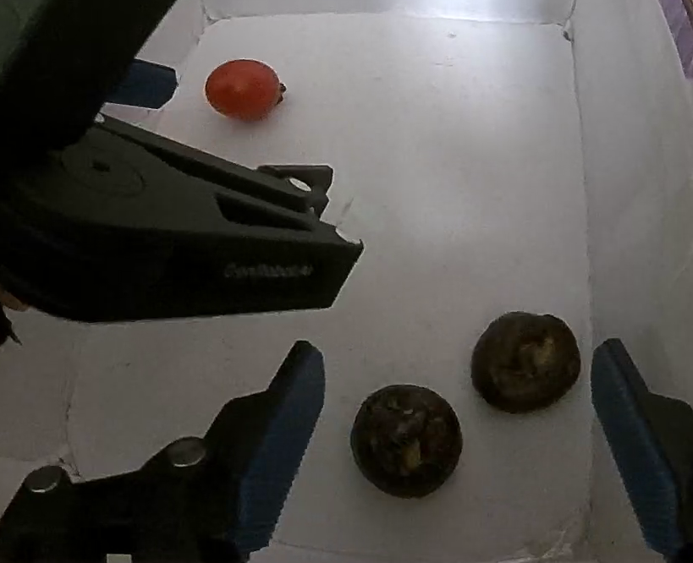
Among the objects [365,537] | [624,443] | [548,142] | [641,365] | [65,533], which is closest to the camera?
[65,533]

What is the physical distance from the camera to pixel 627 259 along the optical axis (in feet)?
0.537

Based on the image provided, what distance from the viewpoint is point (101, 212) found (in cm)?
7.2

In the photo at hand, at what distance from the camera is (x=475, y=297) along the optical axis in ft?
0.699

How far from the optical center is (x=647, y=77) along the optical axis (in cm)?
14.8

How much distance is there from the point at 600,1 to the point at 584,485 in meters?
0.216

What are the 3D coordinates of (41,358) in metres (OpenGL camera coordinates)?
(-0.144, -0.039, -0.212)

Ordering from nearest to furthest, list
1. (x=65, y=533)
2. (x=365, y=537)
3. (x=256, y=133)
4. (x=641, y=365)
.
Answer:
(x=65, y=533) < (x=641, y=365) < (x=365, y=537) < (x=256, y=133)

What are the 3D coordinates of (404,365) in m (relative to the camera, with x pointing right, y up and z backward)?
(0.023, -0.034, -0.209)

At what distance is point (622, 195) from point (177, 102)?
244 mm

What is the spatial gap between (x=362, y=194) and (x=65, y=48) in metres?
0.188

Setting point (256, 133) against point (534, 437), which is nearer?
point (534, 437)

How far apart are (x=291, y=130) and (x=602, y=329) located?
178 millimetres

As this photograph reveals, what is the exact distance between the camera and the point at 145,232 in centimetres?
7.7

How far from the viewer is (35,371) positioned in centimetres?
20.8

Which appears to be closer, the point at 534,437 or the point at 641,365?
the point at 641,365

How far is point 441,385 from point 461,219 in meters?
0.075

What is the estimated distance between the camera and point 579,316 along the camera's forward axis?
0.660 ft

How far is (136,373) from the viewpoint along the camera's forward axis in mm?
229

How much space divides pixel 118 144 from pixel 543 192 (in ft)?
0.626

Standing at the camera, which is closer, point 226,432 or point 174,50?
point 226,432

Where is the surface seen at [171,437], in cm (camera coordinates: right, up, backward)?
(-7.9, -6.9, -21.5)

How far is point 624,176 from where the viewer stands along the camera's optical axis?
0.173 m
